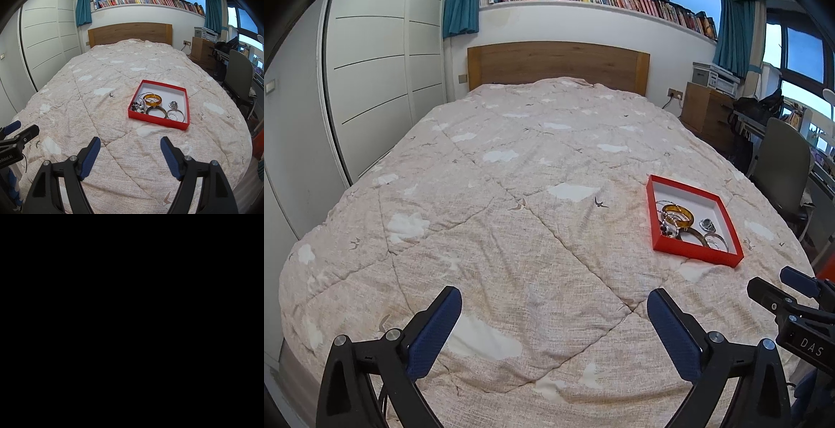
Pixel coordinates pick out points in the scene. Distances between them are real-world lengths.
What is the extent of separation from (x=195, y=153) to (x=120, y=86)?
0.425 meters

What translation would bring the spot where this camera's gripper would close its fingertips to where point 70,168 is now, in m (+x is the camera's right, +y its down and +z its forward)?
(-0.045, 0.006, -0.073)

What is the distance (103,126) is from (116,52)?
1.105m

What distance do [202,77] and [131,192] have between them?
0.744 metres

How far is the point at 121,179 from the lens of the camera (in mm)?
203

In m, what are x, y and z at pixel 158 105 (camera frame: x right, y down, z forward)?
(0.106, -0.019, 0.374)

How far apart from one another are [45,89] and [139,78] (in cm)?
73.3

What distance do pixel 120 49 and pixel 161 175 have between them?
139.3 cm

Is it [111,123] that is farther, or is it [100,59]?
[100,59]

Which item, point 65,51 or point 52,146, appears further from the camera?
point 65,51

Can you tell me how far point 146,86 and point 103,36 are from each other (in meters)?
1.728

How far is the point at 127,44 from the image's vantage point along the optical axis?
1.244 metres

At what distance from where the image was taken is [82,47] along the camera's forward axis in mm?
1669

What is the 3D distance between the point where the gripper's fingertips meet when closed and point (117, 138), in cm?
17.2

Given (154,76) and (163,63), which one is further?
(163,63)

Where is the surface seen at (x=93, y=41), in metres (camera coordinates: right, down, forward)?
(-0.719, -1.347, 1.541)

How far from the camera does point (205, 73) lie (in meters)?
0.588

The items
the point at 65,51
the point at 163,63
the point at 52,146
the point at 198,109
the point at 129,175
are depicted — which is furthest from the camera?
the point at 65,51

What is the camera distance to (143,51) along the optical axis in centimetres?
106.2

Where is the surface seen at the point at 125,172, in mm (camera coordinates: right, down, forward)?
(-13, 151, 215)

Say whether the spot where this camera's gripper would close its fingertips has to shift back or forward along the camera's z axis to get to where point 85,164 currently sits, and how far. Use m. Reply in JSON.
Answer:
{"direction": "back", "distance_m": 0.063}

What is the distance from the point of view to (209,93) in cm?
41.8

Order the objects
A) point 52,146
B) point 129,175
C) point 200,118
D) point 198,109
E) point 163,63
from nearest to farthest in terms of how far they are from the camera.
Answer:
point 129,175 → point 52,146 → point 200,118 → point 198,109 → point 163,63

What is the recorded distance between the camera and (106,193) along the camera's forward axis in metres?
0.164

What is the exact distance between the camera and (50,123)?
0.344 m

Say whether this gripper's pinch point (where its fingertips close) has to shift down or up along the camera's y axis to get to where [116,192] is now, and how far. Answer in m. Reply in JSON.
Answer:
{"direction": "down", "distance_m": 0.138}

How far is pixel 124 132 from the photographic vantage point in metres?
0.303
